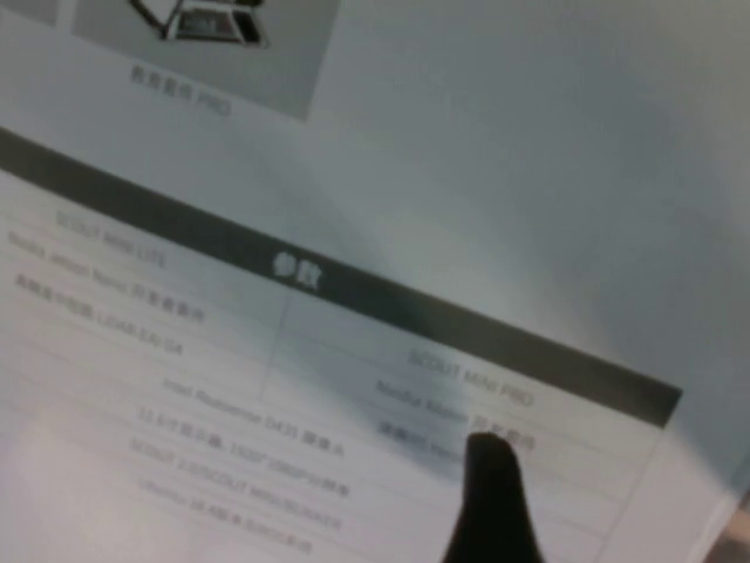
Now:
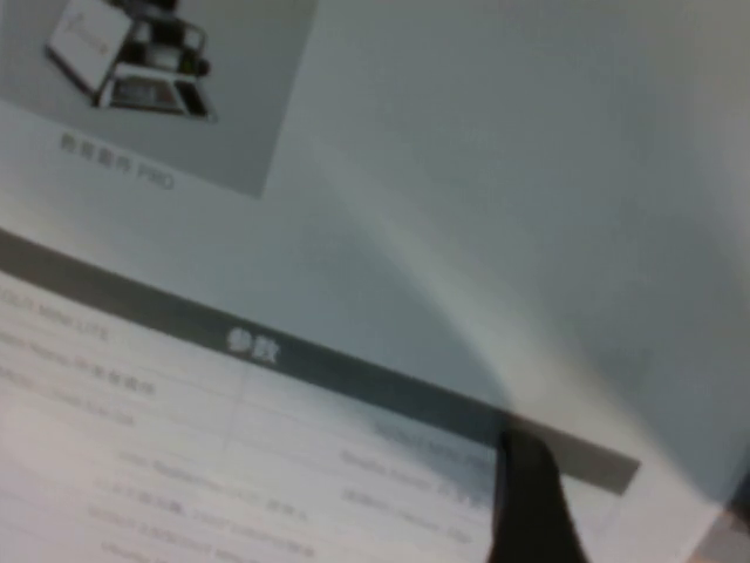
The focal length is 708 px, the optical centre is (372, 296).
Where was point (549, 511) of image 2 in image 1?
on the gripper
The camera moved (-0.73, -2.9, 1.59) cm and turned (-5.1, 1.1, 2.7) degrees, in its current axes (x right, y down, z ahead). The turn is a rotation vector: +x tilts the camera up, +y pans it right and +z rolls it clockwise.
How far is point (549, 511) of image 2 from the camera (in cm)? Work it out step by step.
In image 1: it moves with the camera, so can't triangulate
Estimated depth ≈ 9.1 cm
